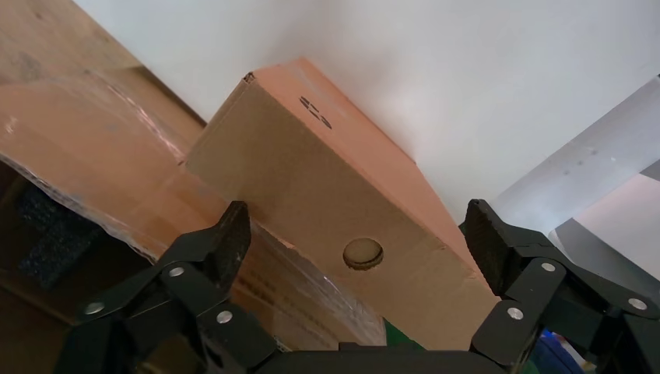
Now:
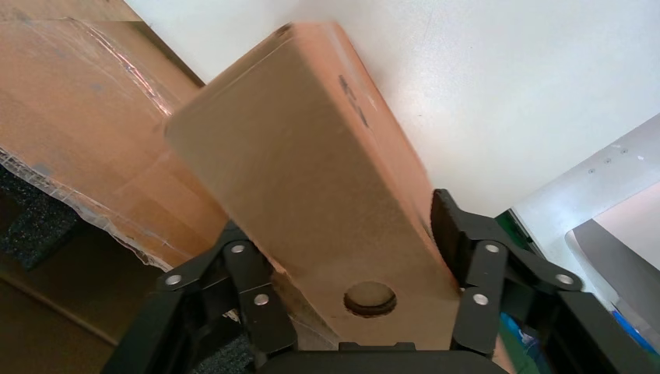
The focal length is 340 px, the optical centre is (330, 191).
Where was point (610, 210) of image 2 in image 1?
[589, 209]
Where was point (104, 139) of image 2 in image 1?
[120, 170]
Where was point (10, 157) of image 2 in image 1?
[53, 189]
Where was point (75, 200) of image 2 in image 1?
[102, 220]
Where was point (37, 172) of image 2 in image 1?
[73, 199]
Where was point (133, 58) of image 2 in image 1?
[138, 99]
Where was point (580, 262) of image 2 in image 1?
hidden
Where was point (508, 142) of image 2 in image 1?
[471, 151]
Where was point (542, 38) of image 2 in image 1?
[489, 61]
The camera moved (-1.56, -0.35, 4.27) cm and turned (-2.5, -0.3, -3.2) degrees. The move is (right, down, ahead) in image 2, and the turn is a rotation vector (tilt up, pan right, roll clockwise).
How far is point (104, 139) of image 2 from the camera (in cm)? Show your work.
Match in image 1: (120, 170)
Lens distortion: small
Without the rotation = (120, 170) rotated by (2.5, 0.3, 3.2) degrees = (123, 143)
Disparity in x = 123 − 104 = 19 px
Pixels from centre = 123 − 330 = -207 px
Depth = (focal length × move right − pixels from centre × move ahead) ÷ disparity = (340 × (-1.56) − (-207) × 4.27) ÷ 19 = (-530.4 − (-883.89)) ÷ 19 = 353.49 ÷ 19 = 18.6 cm
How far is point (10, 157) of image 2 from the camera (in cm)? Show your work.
Match in image 1: (53, 189)
Lens distortion: small
Without the rotation = (53, 189) rotated by (2.5, 0.3, 3.2) degrees = (56, 159)
Disparity in x = 56 − 10 = 46 px
Pixels from centre = 56 − 330 = -274 px
Depth = (focal length × move right − pixels from centre × move ahead) ÷ disparity = (340 × (-1.56) − (-274) × 4.27) ÷ 46 = (-530.4 − (-1169.98)) ÷ 46 = 639.58 ÷ 46 = 13.9 cm
